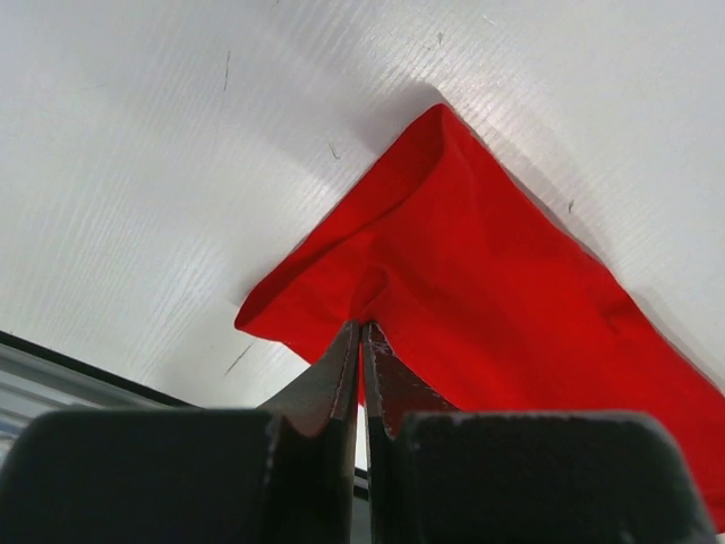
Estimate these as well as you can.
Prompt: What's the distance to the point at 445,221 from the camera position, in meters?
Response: Roughly 0.225m.

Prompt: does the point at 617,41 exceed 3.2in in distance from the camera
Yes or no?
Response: Yes.

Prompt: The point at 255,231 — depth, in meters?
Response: Roughly 0.235m from the viewpoint.

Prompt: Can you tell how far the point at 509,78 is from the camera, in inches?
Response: I'd estimate 7.6in.

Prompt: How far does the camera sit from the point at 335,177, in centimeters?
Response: The depth is 21.8cm.

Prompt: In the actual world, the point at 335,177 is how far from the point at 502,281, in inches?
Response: approx 4.3in

